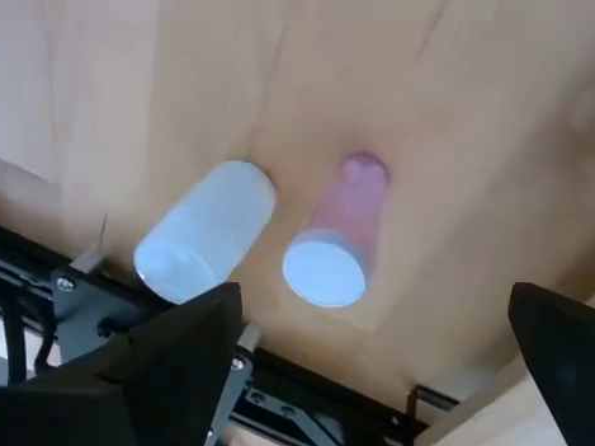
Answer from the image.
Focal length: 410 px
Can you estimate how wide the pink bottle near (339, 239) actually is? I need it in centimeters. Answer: 2.2 cm
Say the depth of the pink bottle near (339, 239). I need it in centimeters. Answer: 12.0 cm
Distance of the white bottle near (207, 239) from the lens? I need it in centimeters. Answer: 14.6 cm
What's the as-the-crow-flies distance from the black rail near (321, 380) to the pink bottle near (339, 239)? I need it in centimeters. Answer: 17.6 cm
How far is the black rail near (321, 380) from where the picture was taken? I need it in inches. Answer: 10.5 in
